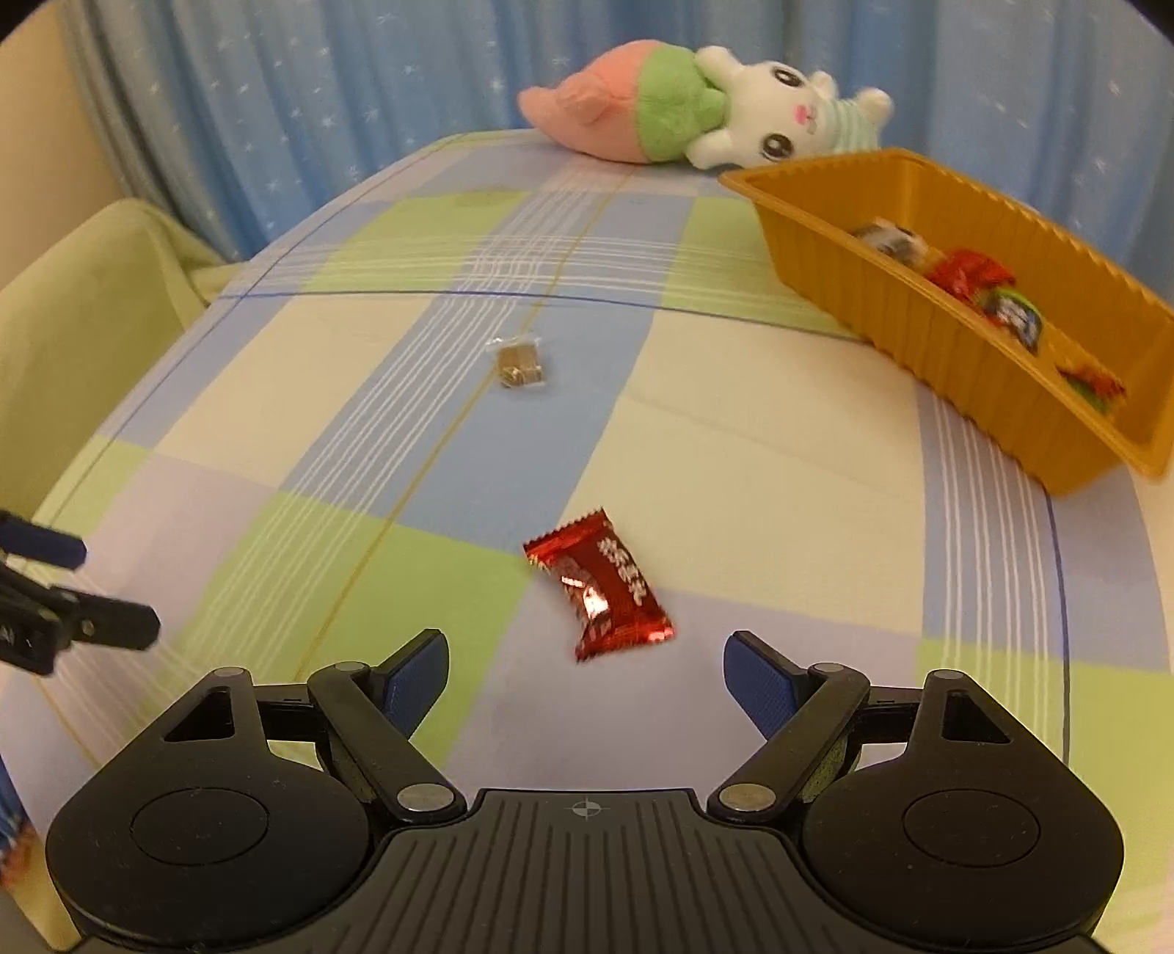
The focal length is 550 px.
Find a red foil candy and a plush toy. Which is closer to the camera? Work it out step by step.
Red foil candy: at (601, 585), depth ≈ 18.5 cm
Plush toy: at (703, 111), depth ≈ 38.2 cm
Comparison: 18.5 < 38.2
Closer: red foil candy
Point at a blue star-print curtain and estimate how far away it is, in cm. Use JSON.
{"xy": [295, 111], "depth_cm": 71.9}
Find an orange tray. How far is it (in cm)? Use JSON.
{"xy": [947, 344], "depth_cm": 20.4}
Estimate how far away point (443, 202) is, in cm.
45.5
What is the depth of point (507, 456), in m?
0.24
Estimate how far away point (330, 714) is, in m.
0.07
